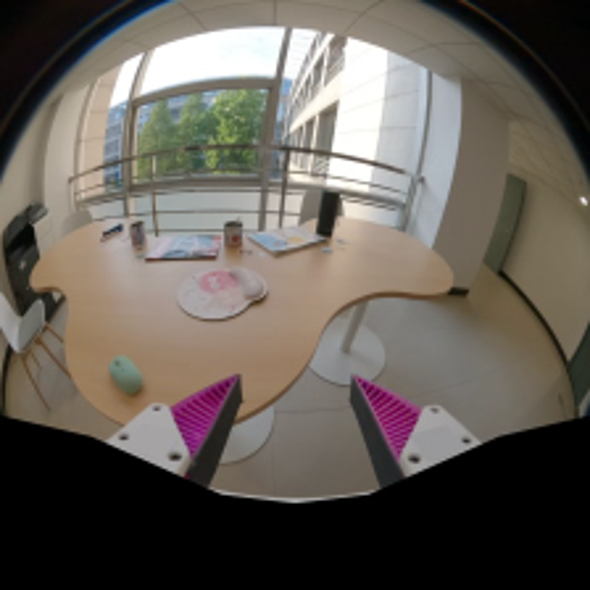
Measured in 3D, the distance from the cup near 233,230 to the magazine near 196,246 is one hundred fifty-nine millimetres.
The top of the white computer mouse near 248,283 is twenty-five millimetres above the table.
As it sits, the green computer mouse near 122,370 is thirty-two millimetres tall.
